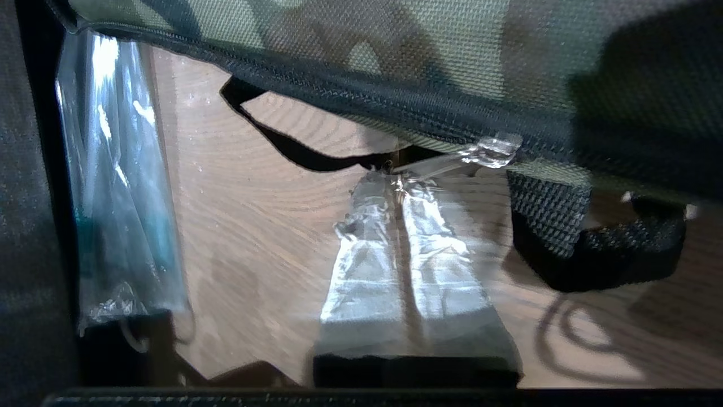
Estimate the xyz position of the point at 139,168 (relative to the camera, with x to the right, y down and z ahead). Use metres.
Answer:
(-0.285, -0.047, 0.460)

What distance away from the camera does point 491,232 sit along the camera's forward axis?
0.24 meters

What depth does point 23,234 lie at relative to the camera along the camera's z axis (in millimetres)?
457

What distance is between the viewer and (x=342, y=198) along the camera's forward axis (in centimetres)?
31.1

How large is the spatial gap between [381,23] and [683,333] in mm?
227

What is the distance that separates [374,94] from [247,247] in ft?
1.16

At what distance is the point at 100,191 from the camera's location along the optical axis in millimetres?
459

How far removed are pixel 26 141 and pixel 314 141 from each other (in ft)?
1.26

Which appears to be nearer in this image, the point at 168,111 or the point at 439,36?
the point at 439,36

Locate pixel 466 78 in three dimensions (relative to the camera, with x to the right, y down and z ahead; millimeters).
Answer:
(21, -26, 75)

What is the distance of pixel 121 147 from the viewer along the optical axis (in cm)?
45.0

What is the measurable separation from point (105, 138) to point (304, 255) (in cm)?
30.4

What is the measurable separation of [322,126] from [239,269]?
0.22 m

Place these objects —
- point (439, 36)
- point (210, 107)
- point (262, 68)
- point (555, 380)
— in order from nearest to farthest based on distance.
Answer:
point (439, 36), point (262, 68), point (555, 380), point (210, 107)

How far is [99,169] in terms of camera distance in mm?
451

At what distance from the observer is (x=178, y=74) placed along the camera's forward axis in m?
0.42

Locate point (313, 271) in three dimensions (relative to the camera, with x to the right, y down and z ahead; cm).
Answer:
(-4.8, 6.3, 35.2)

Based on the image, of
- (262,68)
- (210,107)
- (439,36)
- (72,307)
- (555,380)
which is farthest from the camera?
(72,307)

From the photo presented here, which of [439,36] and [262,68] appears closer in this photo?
[439,36]

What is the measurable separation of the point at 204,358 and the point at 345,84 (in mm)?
557

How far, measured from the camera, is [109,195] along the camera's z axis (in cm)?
46.1

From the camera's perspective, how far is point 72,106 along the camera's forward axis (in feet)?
1.42

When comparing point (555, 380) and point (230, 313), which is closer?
point (555, 380)
